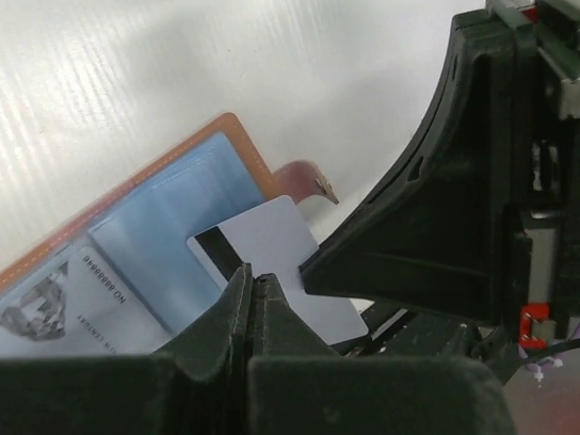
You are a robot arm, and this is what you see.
Along the viewing direction, how far away is pixel 83,36? [inches] -> About 6.4 inches
pixel 75,155 further than 4.4 inches from cam
Yes or no? -> Yes
Compare the depth of pixel 521,42 and pixel 358,75; which is closer to the camera? -> Pixel 521,42
camera to pixel 319,3 longer than camera to pixel 203,157? Yes or no? -> Yes
Say whether pixel 540,76 is located less than 2.9 inches from the camera that shot this. Yes or no? -> No
Kindly provide the distance between pixel 540,76 and pixel 83,36. [inches] -> About 6.2 inches
